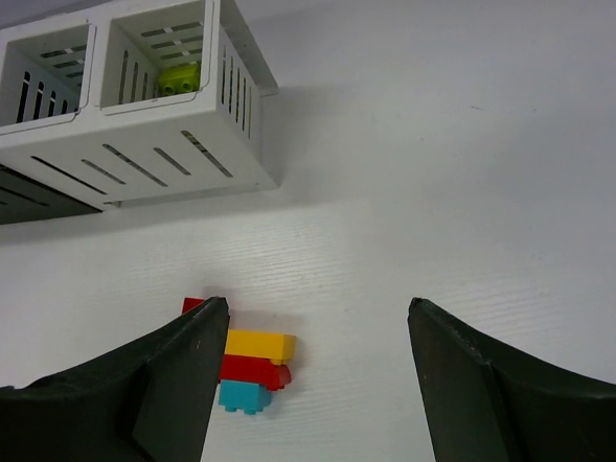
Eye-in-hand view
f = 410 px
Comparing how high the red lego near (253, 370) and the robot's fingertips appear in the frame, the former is lower.
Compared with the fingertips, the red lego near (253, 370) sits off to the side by 4.8 cm to the left.
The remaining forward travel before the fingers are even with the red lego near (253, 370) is 5.3 cm.
